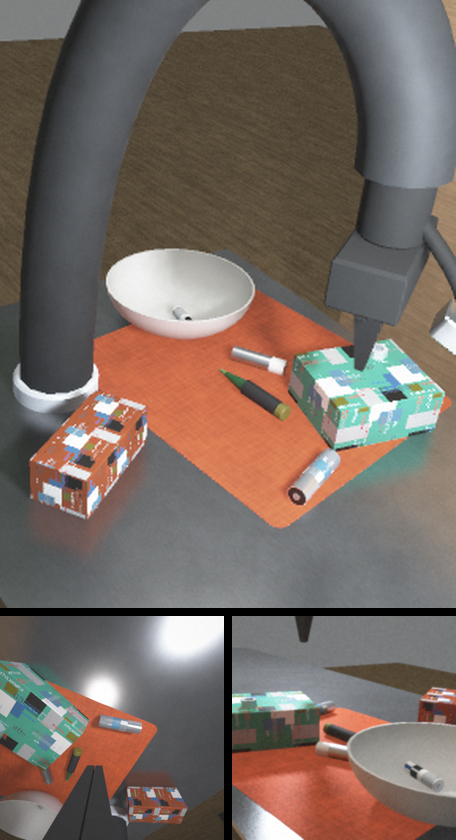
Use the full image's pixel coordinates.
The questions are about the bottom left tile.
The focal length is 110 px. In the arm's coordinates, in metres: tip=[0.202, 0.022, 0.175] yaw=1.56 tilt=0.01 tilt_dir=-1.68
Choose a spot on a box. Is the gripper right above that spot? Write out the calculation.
Box: at (27, 713)
Where the gripper would land: (104, 716)
Gap right in the image ≈ -0.098 m
Gap up in the image ≈ 0.017 m
Image right, in the arm's axes = (cos(yaw), sin(yaw)) = (cos(1.56), sin(1.56)) = (0.011, 1.000)
Image up, in the arm's axes = (-sin(yaw), cos(yaw)) = (-1.000, 0.011)
Move = gap right · image right + gap up · image up = -0.098 · (0.011, 1.000) + 0.017 · (-1.000, 0.011) = (-0.018, -0.098) m
New position = tip + move = (0.202, 0.022) + (-0.018, -0.098) = (0.184, -0.076) m
Distance to move = √((-0.018)² + (-0.098)²) = 0.100 m
Lined up (within 0.02 m)? 0.100 ≥ 0.02, so no
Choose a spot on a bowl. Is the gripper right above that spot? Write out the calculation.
Bowl: at (26, 813)
Where the gripper would land: (104, 716)
Gap right in the image ≈ -0.228 m
Gap up in the image ≈ -0.301 m
Image right, in the arm's axes = (cos(yaw), sin(yaw)) = (cos(1.56), sin(1.56)) = (0.011, 1.000)
Image up, in the arm's axes = (-sin(yaw), cos(yaw)) = (-1.000, 0.011)
Move = gap right · image right + gap up · image up = -0.228 · (0.011, 1.000) + (-0.301) · (-1.000, 0.011) = (0.298, -0.231) m
New position = tip + move = (0.202, 0.022) + (0.298, -0.231) = (0.500, -0.209) m
Distance to move = √(0.298² + (-0.231)²) = 0.377 m
Lined up (within 0.02 m)? 0.377 ≥ 0.02, so no
